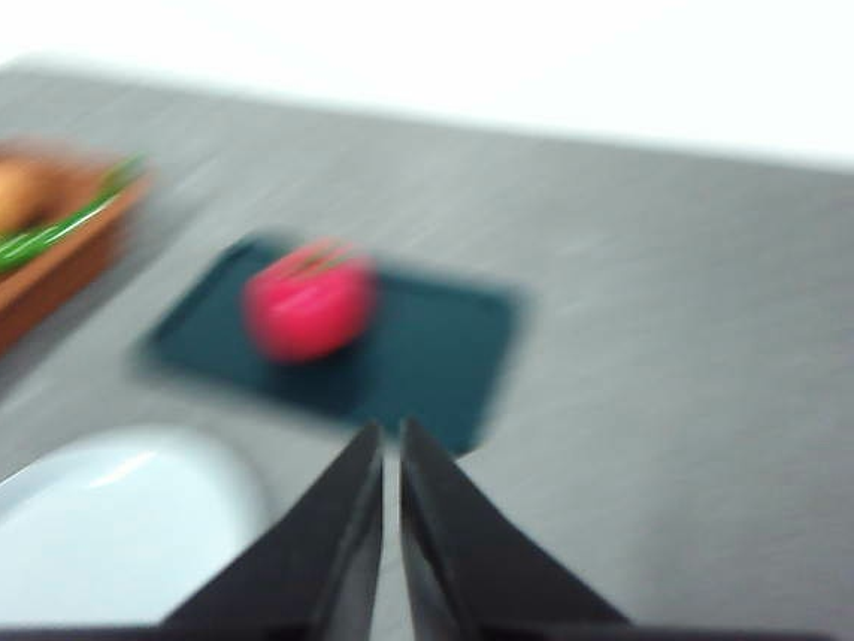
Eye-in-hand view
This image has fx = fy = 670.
the tomato longest visible dimension: 4.5 in
the tomato est. width: 3.0 in
the white plate at (109, 529) to the tomato at (308, 304) dist: 7.0 in
